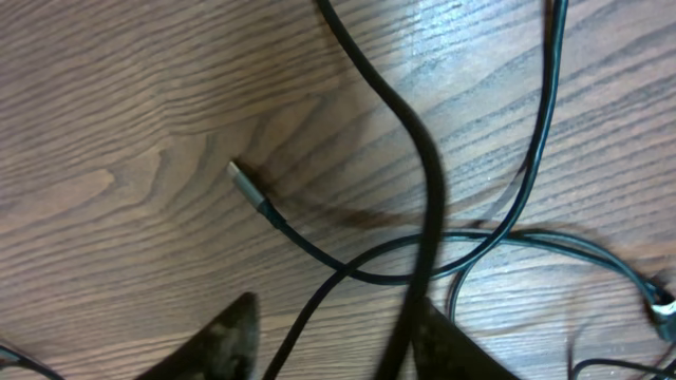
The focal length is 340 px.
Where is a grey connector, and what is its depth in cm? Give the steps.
Location: (243, 183)
Endpoints: (228, 165), (260, 203)
Apparent span = √((260 - 228)² + (203 - 165)²) = 50 px
Actual span ≈ 2.7 cm
Distance from the camera = focal length × actual span / apparent span = 340 × 2.7 / 50 = 18.4 cm
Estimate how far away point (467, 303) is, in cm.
20.5
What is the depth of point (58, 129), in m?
0.188
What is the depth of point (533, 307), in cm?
20.1
